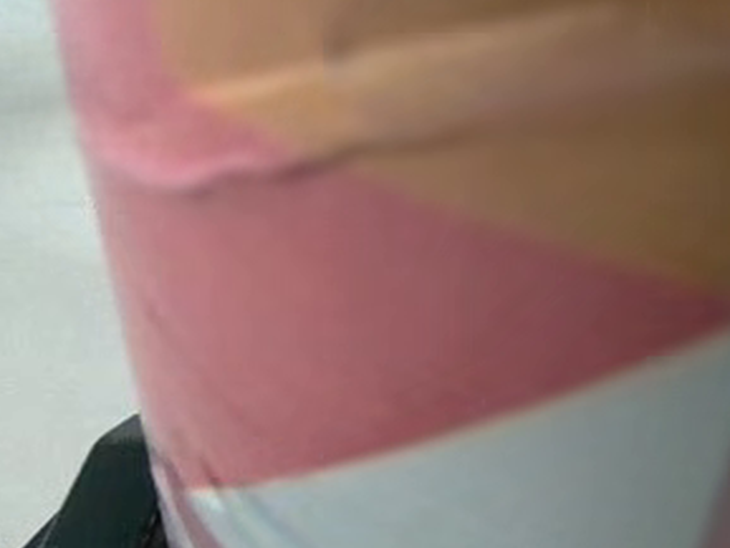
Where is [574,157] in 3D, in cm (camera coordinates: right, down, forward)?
(1.0, -0.5, 4.4)

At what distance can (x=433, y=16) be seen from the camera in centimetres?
4.6

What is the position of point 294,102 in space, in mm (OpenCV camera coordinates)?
(-3, -8, 50)

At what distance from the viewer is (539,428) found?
0.05 meters

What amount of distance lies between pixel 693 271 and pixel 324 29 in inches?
0.82

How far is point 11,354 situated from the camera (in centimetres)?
12.8

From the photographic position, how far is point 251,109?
52mm

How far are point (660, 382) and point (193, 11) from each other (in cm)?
3.0

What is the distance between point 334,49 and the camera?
48 mm

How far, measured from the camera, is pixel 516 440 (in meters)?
0.05

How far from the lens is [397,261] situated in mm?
50

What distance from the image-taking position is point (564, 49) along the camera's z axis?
43 millimetres

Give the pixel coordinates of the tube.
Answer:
(615, 289)
